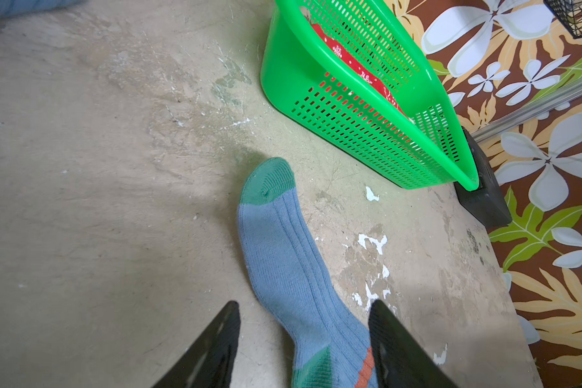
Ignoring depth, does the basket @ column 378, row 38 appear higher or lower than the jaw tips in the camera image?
higher
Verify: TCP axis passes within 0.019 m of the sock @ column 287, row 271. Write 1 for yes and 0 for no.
0
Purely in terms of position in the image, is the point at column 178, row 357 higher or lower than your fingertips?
lower
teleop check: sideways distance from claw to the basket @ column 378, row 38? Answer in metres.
0.122 m to the right
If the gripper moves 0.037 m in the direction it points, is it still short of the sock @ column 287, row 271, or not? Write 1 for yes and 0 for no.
1
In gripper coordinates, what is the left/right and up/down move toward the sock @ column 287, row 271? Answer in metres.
0.016 m to the left, 0.042 m down
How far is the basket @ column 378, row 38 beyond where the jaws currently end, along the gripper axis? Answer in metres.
approximately 0.384 m
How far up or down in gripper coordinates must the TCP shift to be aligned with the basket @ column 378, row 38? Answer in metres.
0.139 m up
